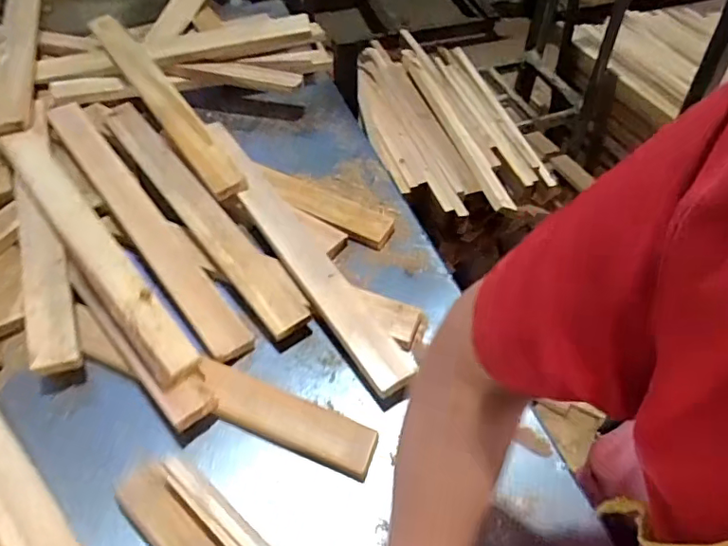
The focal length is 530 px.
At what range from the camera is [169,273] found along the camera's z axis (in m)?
0.714

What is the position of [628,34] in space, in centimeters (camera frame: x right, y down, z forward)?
(70.2, -63.2, 139.0)

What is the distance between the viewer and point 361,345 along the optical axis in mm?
641

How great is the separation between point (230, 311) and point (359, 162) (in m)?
0.383

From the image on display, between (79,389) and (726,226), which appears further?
(79,389)

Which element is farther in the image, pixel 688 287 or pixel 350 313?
pixel 350 313

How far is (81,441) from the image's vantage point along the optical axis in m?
0.601

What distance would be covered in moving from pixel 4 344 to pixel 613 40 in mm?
1521

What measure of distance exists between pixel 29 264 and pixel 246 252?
0.891ft

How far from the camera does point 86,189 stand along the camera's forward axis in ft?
2.616

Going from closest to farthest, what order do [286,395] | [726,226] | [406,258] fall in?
[726,226]
[286,395]
[406,258]

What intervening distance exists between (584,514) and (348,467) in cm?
24.6

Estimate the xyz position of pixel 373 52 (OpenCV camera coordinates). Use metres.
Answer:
(0.027, -0.600, 1.434)

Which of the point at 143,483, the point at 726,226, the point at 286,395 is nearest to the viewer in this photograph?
the point at 726,226

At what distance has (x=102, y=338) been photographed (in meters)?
0.667

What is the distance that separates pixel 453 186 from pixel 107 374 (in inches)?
28.04

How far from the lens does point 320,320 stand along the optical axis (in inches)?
27.39

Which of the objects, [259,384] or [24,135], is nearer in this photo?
[259,384]

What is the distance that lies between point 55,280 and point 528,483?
2.035 feet

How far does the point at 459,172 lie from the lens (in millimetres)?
1116

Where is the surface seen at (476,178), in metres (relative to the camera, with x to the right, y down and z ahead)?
(0.235, -0.198, 1.110)

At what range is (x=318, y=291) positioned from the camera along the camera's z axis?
0.681 m

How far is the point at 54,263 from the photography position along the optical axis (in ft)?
2.307
